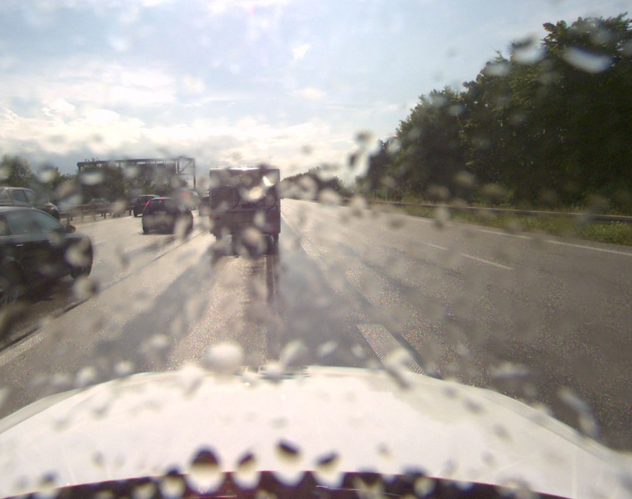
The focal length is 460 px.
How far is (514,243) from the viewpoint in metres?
14.3

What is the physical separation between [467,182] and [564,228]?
1648 cm

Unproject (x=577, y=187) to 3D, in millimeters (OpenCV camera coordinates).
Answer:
(11186, -2808, 21409)

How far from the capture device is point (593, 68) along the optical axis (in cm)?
1938

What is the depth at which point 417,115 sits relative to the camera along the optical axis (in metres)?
38.7

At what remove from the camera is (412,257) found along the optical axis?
37.4 ft

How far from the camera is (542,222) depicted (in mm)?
18560

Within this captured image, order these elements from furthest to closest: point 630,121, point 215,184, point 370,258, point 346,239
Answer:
point 630,121 → point 346,239 → point 215,184 → point 370,258

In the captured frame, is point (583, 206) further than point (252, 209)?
Yes

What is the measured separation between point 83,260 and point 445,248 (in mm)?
9122

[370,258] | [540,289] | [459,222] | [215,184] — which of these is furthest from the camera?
[459,222]

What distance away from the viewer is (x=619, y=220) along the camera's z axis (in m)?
15.3

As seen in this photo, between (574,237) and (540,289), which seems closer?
(540,289)

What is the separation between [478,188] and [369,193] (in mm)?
28206

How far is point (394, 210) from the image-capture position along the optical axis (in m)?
36.9

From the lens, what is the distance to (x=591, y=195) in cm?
2033

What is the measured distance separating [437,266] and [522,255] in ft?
9.75

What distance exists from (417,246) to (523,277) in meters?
4.87

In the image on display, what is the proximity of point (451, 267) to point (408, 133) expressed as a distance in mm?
31362

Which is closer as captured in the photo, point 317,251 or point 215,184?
point 317,251

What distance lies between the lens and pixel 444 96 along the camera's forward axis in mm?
39491

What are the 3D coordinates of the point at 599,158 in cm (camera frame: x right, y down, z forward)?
(1157, -381, 2035)

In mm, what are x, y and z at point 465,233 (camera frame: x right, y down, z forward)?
(5365, -668, 17858)
